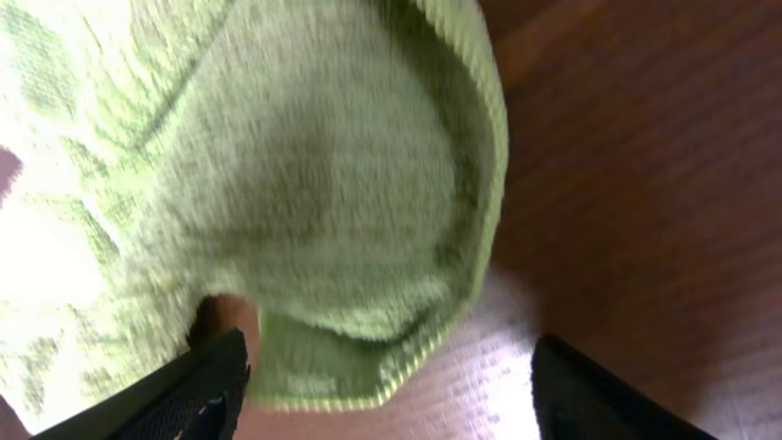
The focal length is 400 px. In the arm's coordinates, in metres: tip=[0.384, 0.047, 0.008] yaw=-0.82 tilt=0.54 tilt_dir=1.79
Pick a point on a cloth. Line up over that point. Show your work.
Cloth: pixel (257, 141)
Where the gripper would land: (395, 355)
Error right in the picture ~ -0.033 m
Error up in the picture ~ 0.053 m
Picture right, in the arm's axes = (cos(yaw), sin(yaw)) = (cos(-0.82), sin(-0.82)) = (0.682, -0.731)
Picture up, in the arm's axes = (-sin(yaw), cos(yaw)) = (0.731, 0.682)
Move = error right * picture right + error up * picture up = -0.033 * (0.682, -0.731) + 0.053 * (0.731, 0.682) = (0.016, 0.060) m
Target = tip + move = (0.384, 0.047) + (0.016, 0.060) = (0.400, 0.107) m
Length of the move = sqrt(0.016**2 + 0.060**2) = 0.062 m
Lined up already (within 0.02 m)? 0.062 >= 0.02, so no
